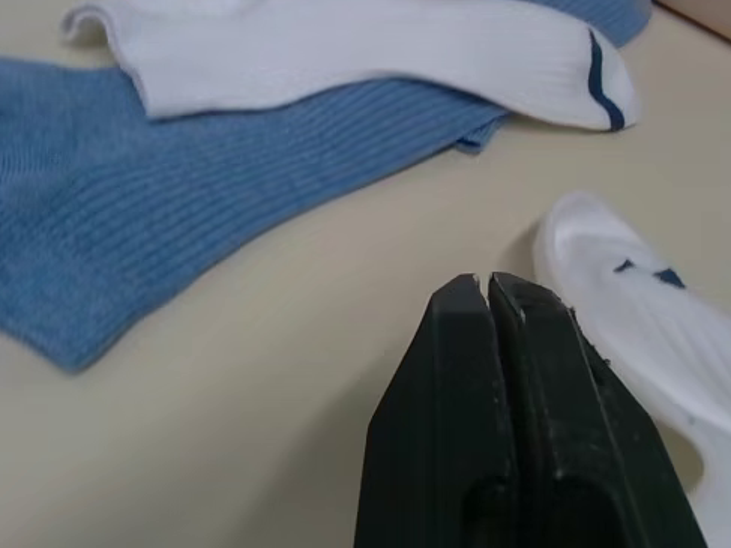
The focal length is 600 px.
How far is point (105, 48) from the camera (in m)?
0.192
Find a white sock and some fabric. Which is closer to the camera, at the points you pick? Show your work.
White sock: pixel (203, 39), depth ≈ 18.7 cm
Fabric: pixel (93, 209), depth ≈ 14.3 cm
Comparison: 14.3 < 18.7
Closer to the camera: fabric
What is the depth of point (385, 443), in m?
0.062
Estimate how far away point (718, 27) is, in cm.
31.8
